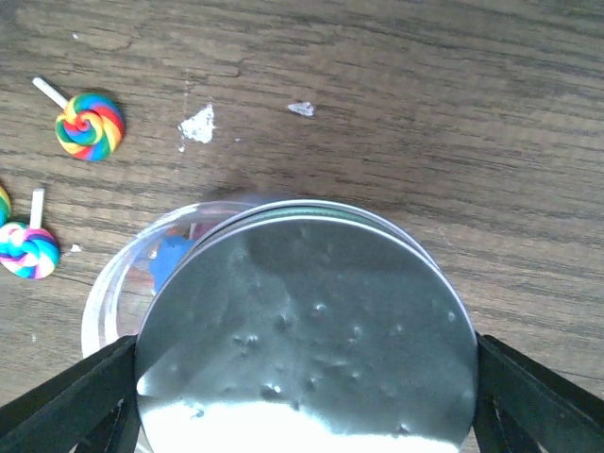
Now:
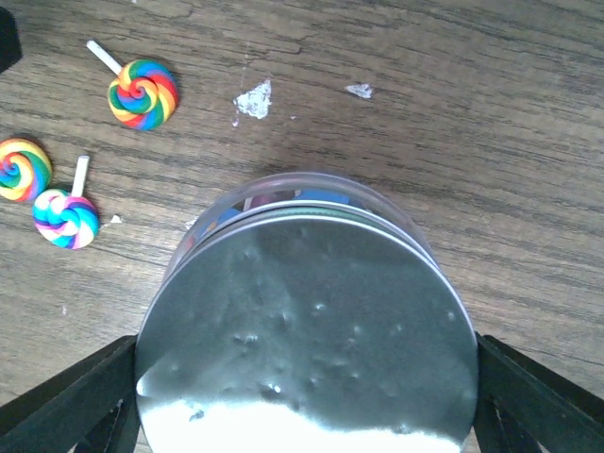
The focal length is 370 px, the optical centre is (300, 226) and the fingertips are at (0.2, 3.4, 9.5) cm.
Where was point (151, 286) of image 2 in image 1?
[115, 313]
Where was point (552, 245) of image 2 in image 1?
[513, 254]
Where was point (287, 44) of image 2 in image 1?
[225, 68]
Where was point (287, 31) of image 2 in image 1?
[224, 55]
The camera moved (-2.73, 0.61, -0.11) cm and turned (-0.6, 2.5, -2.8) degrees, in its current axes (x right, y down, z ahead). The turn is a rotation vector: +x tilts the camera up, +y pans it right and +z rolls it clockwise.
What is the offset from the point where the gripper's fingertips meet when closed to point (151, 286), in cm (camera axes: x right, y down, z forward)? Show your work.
Same point in image 1: (115, 313)
Lens distortion: small
Corrected for the turn = (115, 313) rotated by (0.6, -2.5, 2.8) degrees = (91, 301)
Parallax in x = 91 − 151 = -60 px
Pixels from centre = 91 − 300 = -209 px
Depth = (focal length × move right − pixels from centre × move ahead) / parallax = (370 × (-2.73) − (-209) × (-0.11)) / (-60) = (-1010.1 − 22.99) / (-60) = -1033.09 / (-60) = 17.2 cm
Right of the camera = (x − centre x) × depth / focal length = (151 − 300) × 17.2 / 370 = -6.9 cm
Down from the camera = (y − centre y) × depth / focal length = (286 − 226) × 17.2 / 370 = 2.8 cm
From the fingertips = (right, down, depth) − fingertips = (-6.9, 2.8, 17.2) − (0.2, 3.4, 9.5) = (-7.1, -0.6, 7.7) cm
Would closing now pinch that exact spot? no
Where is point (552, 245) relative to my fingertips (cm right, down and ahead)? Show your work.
Same point in image 1: (513, 254)
Lens distortion: small
Corrected for the turn = (513, 254) rotated by (0.6, -2.5, 2.8) degrees = (490, 259)
Parallax in x = 490 − 552 = -62 px
Pixels from centre = 490 − 300 = 190 px
Depth = (focal length × move right − pixels from centre × move ahead) / parallax = (370 × (-2.73) − 190 × (-0.11)) / (-62) = (-1010.1 − (-20.9)) / (-62) = -989.2 / (-62) = 16.0 cm
Right of the camera ≈ 11.1 cm
Down from the camera ≈ 0.9 cm
From the fingertips = (right, down, depth) − fingertips = (11.1, 0.9, 16.0) − (0.2, 3.4, 9.5) = (10.9, -2.5, 6.5) cm
Would closing now pinch that exact spot? no
